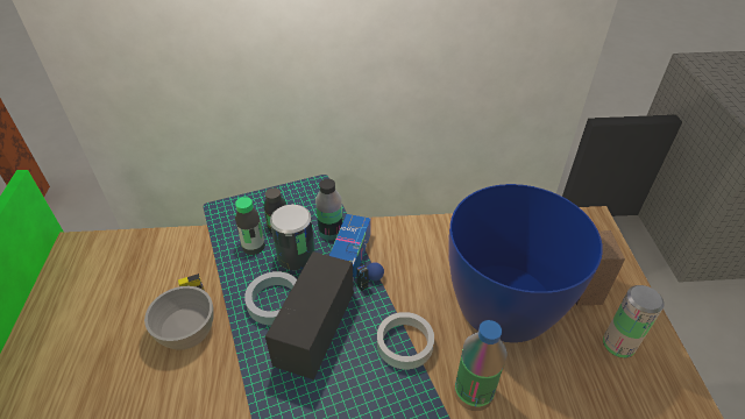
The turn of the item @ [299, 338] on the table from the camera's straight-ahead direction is 19 degrees.
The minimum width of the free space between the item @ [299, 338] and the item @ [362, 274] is 14 mm.
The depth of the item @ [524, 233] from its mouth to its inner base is 177 mm.
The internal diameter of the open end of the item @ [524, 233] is 229 mm.
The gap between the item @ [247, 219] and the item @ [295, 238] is 33 mm.
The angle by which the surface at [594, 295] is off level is 90 degrees.
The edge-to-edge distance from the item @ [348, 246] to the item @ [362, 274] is 10 mm.
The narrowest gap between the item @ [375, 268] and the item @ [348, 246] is 18 mm.
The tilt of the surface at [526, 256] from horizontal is 73 degrees.
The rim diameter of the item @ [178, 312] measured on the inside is 101 mm.
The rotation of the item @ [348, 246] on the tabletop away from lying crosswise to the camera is 76 degrees.
